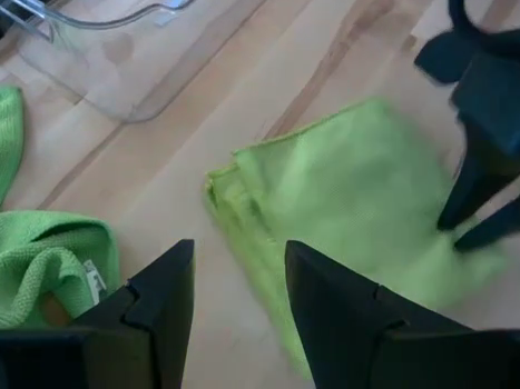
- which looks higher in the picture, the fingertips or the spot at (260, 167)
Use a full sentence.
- The spot at (260, 167) is higher in the picture.
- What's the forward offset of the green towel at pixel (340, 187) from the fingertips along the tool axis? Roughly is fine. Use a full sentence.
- Projected onto the approach axis, the distance from the fingertips to the green towel at pixel (340, 187) comes to 15 cm.
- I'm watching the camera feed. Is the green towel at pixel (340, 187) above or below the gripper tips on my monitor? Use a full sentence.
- The green towel at pixel (340, 187) appears above the gripper tips in the 2D image.
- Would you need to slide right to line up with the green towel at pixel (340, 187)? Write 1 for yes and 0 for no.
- 1
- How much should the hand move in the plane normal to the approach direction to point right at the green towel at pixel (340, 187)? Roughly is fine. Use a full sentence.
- Aligning the claw with the green towel at pixel (340, 187) in the gripper's frame takes 8 cm to the right and 3 cm down.
